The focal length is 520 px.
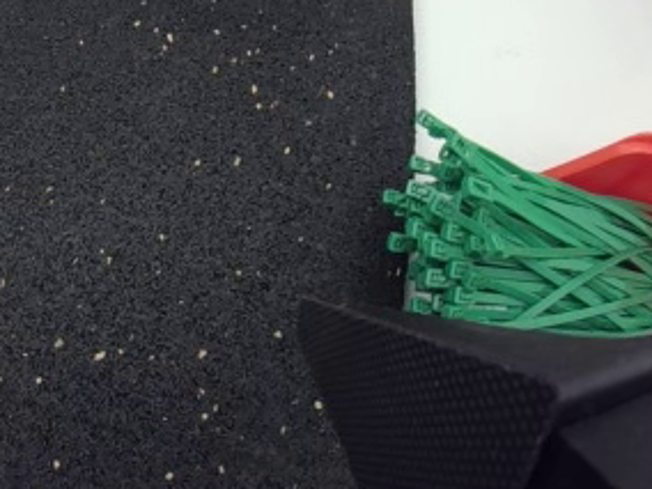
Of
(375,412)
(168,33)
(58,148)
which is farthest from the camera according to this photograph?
(168,33)

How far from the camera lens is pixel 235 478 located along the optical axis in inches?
10.63

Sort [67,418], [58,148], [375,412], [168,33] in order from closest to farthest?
[375,412] < [67,418] < [58,148] < [168,33]

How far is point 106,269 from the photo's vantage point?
285mm

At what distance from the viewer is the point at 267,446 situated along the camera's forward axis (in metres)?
0.28

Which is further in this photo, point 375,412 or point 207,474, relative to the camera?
point 207,474

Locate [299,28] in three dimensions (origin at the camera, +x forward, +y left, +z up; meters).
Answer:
(0.339, 0.012, 0.147)

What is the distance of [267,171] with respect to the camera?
1.025 ft

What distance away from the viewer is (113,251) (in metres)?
0.29

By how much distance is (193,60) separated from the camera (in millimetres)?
323

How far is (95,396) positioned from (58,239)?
0.322 feet

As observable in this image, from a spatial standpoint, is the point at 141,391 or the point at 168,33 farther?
the point at 168,33

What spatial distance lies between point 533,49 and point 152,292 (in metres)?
0.34

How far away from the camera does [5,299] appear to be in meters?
0.27

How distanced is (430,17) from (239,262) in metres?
0.23

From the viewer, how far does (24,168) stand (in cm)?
29.0

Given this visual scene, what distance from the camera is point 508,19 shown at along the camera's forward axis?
381mm

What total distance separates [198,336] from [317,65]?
0.19m

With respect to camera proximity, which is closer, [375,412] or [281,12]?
[375,412]

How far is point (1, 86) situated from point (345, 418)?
337 mm

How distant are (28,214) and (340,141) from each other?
0.20 m

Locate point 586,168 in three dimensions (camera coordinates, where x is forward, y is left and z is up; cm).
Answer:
(25.1, -14.2, 3.3)

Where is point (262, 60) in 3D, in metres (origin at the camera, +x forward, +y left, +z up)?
(0.329, 0.038, 0.121)
